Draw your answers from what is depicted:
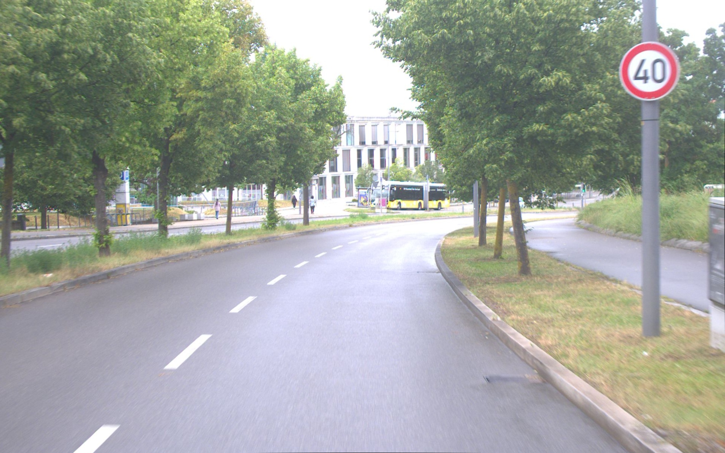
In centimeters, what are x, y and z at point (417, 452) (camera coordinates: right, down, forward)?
(35, 140, 791)

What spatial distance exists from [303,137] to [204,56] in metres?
20.3

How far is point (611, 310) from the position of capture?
684 inches

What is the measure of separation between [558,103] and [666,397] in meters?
12.1

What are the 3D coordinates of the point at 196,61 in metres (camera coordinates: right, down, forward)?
(-3.75, -3.67, 29.77)

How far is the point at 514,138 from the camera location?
72.1ft

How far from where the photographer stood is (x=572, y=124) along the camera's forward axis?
21353mm

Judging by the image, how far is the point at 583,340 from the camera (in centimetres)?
1349

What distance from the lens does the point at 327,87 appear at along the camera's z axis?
57232mm

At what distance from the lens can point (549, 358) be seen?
39.2ft

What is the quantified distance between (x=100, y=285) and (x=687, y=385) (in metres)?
14.4

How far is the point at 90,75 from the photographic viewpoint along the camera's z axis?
21918 millimetres

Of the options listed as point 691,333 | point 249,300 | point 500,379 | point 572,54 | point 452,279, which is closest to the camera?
point 500,379

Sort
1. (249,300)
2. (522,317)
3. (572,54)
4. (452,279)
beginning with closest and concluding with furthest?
(522,317), (249,300), (572,54), (452,279)

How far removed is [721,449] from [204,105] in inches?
1193

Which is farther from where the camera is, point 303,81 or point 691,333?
point 303,81

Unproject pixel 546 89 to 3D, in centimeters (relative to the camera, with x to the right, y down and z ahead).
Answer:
(307, -217, 2138)

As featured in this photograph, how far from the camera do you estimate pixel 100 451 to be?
794 cm

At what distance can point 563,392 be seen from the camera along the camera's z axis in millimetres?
10595

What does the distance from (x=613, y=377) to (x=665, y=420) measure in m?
2.03

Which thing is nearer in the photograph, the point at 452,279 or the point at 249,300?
the point at 249,300

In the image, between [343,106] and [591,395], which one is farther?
[343,106]

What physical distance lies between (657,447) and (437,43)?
14.2 m
